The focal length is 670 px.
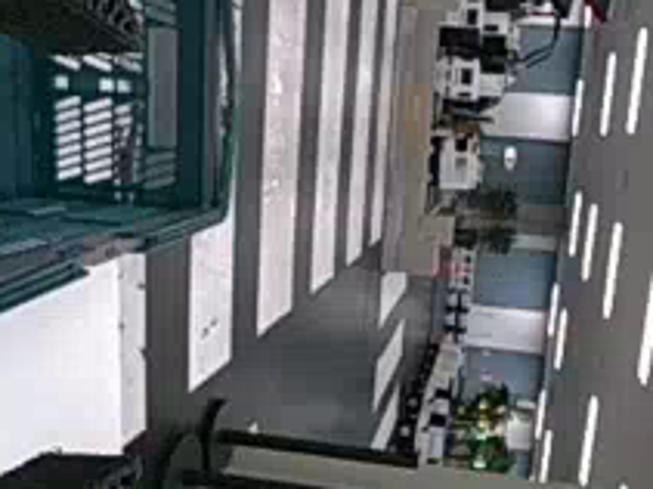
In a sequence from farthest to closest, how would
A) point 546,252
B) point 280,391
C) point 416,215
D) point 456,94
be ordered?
1. point 546,252
2. point 456,94
3. point 416,215
4. point 280,391

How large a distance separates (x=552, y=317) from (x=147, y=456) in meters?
10.42

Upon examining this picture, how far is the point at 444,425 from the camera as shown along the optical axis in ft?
31.95

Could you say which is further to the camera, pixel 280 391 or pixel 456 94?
pixel 456 94

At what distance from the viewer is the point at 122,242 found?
40.6 cm

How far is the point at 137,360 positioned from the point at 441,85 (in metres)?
7.52

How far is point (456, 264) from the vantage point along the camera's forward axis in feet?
41.75

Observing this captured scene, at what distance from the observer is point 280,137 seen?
11.266 feet

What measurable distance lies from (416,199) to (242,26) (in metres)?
4.72

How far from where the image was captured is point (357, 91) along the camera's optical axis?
493.0 centimetres

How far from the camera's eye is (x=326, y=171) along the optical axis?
14.237 feet

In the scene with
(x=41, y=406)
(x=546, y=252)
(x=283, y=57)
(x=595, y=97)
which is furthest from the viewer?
(x=546, y=252)

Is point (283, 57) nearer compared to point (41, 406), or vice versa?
point (41, 406)

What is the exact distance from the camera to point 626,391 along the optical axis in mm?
6707

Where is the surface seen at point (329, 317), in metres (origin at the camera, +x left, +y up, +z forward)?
(-0.033, -0.527, 4.883)

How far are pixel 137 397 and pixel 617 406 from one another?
6203 mm

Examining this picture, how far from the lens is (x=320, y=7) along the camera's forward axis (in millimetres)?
3827

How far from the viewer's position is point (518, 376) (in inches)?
474.70

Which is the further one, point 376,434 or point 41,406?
point 376,434

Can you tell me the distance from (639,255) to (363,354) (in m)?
3.18

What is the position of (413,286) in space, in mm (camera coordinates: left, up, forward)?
(-1274, -608, 9701)

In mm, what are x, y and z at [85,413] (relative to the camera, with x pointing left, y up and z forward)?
(225, -159, 651)

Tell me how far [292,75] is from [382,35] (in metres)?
2.41
